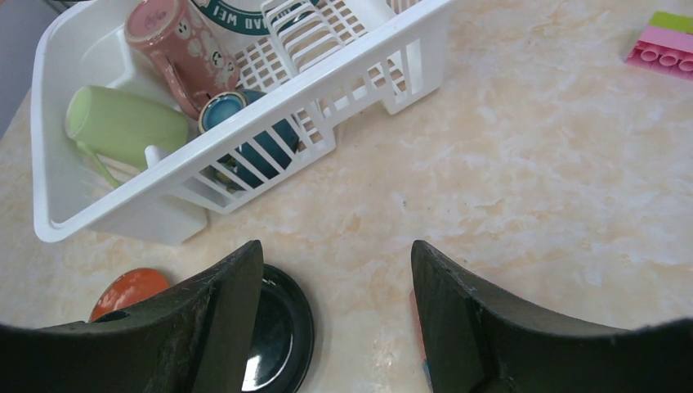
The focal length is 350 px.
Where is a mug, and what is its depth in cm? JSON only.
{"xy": [169, 34], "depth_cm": 38.9}
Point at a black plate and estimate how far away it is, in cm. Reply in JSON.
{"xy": [280, 354], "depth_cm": 33.7}
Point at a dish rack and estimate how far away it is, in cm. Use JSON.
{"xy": [350, 53], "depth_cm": 27.5}
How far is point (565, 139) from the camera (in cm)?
35.0
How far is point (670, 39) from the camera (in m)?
0.328
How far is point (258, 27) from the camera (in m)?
0.491
